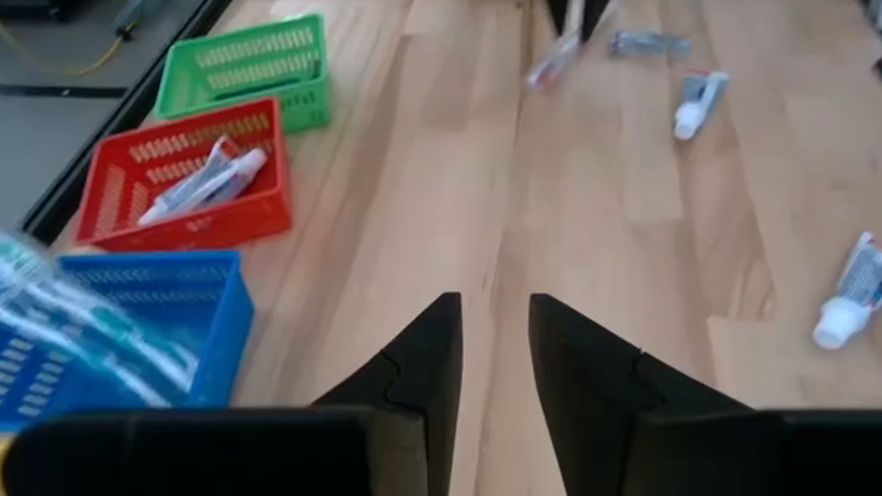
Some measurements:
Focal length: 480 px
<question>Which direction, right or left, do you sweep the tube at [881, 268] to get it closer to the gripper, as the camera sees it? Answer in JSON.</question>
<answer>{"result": "left"}</answer>
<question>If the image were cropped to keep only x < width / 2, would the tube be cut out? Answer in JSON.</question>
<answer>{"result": "yes"}</answer>
